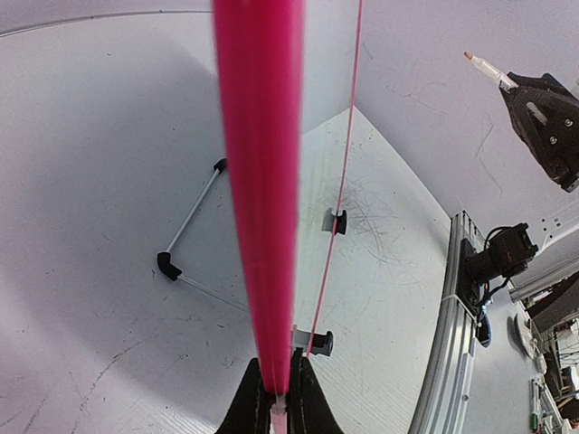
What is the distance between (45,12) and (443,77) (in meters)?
0.749

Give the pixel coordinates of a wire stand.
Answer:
(167, 266)

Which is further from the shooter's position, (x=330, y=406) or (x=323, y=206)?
(x=323, y=206)

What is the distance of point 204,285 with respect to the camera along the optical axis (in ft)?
0.849

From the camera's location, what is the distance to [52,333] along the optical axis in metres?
0.166

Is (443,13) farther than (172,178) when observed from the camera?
Yes

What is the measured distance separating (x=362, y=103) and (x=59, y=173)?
0.650m

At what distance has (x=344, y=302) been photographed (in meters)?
0.342

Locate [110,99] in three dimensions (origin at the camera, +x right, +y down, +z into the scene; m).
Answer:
(-0.196, -0.129, 0.300)

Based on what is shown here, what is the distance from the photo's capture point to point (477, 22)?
474 millimetres

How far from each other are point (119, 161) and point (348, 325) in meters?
0.299

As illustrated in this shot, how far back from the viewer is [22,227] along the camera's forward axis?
0.185 metres

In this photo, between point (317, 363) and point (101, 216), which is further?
point (317, 363)

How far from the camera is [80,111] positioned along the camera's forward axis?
0.268 m

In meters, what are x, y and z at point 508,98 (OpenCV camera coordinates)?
(0.177, -0.089, 0.184)

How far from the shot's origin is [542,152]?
0.639 feet

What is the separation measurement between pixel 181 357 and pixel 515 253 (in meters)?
0.558

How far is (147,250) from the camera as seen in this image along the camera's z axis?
9.63 inches
